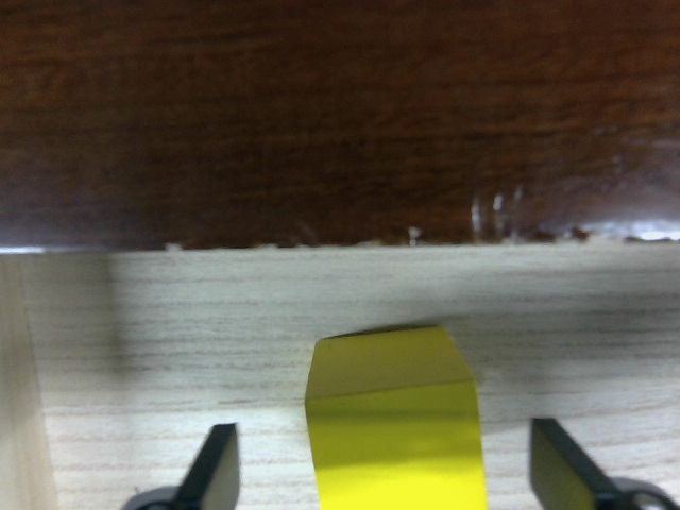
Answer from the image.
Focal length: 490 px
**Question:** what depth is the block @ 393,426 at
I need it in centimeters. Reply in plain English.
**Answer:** The block @ 393,426 sits 13.1 cm from the camera.

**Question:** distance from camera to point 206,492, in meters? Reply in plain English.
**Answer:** The camera sees point 206,492 at a depth of 0.114 m.

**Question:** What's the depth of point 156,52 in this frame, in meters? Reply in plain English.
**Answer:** Point 156,52 is at a depth of 0.074 m.

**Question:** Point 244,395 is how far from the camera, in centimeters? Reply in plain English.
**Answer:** Seen from the camera, point 244,395 lies at a depth of 17.8 cm.

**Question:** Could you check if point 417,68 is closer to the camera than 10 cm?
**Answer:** yes

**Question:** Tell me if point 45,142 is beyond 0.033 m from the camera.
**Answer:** yes

